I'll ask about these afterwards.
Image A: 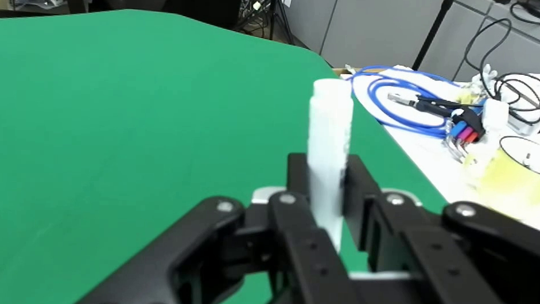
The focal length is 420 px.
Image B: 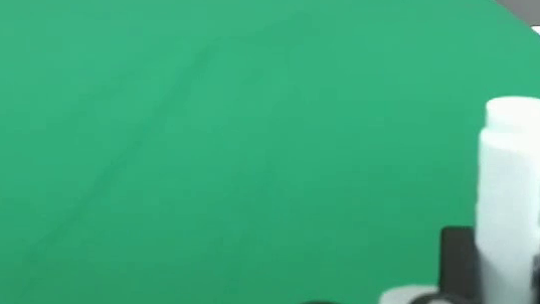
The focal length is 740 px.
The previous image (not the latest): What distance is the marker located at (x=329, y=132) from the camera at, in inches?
6.0 inches
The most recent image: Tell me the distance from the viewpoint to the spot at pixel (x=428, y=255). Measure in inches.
16.1 inches
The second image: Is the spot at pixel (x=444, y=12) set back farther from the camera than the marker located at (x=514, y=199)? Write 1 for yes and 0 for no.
1
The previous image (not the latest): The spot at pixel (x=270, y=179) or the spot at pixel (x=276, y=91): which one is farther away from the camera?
The spot at pixel (x=276, y=91)
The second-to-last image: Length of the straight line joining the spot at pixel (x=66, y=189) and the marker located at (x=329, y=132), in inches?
14.7 inches
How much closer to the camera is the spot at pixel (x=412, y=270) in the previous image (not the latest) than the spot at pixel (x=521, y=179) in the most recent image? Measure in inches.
1.6 inches
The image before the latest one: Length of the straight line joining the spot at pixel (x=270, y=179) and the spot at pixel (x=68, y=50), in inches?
16.5 inches
